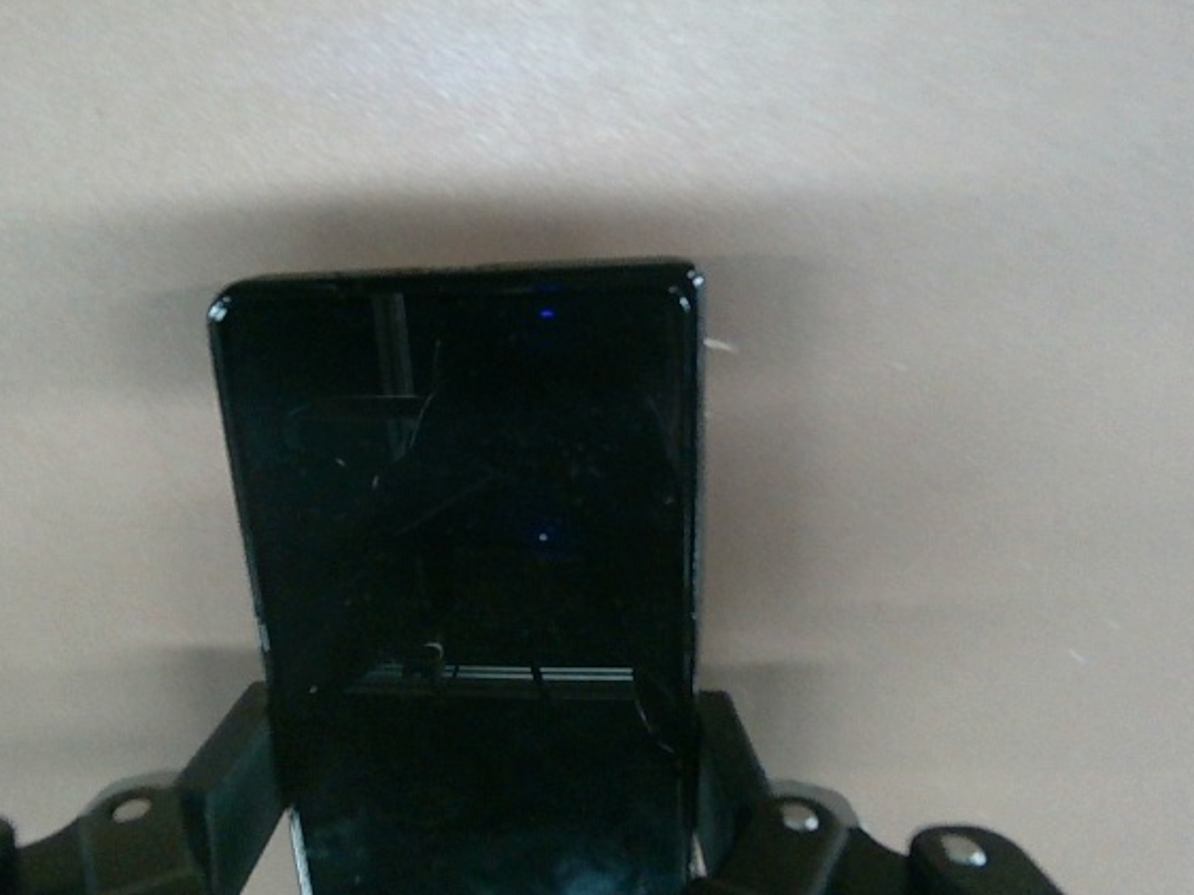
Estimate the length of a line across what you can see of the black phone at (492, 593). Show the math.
Physical size ≈ 6.8 cm
Opposite edges: (256, 593), (695, 593)
Apparent size = 695 - 256 = 439 px
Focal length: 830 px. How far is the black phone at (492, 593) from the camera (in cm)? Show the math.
Depth = focal length · physical size / apparent size = 830 · 6.8 / 439 = 12.9 cm
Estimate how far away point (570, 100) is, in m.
0.128
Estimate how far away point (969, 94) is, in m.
0.127
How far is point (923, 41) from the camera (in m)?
0.125
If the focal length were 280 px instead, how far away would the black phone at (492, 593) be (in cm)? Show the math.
Depth = focal length · physical size / apparent size = 280 · 6.8 / 439 = 4.3 cm
